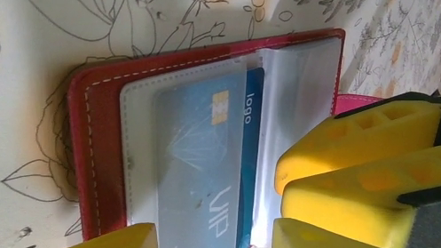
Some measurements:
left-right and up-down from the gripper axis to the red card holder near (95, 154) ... 2.9 cm left, then 2.5 cm up
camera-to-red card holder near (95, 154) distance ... 8.4 cm
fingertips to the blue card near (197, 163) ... 2.7 cm
